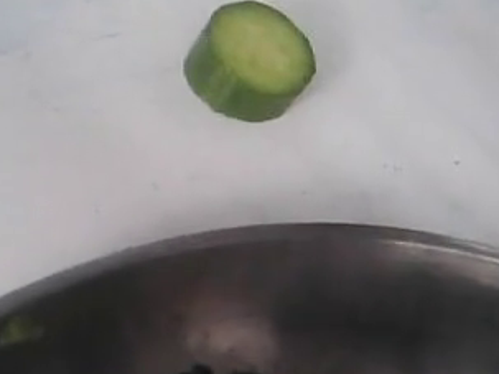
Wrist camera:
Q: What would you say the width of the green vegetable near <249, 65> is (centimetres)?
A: Something like 2.5cm.
